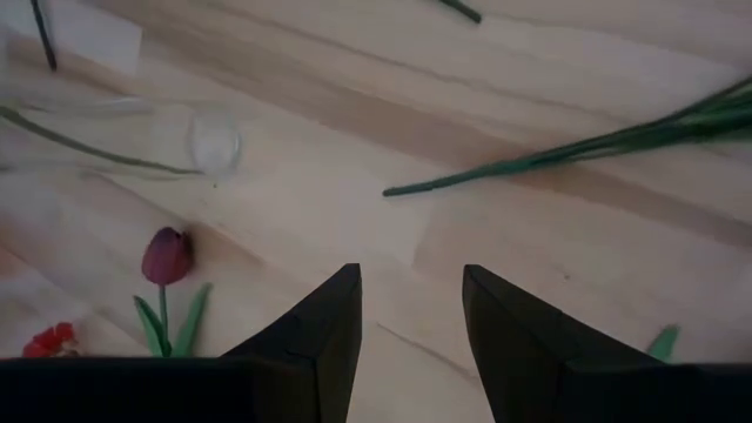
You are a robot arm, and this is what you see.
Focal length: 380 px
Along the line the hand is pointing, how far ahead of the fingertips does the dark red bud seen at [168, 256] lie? around 6.4 in
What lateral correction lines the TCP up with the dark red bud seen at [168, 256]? left 6.7 in
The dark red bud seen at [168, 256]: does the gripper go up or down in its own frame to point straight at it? down
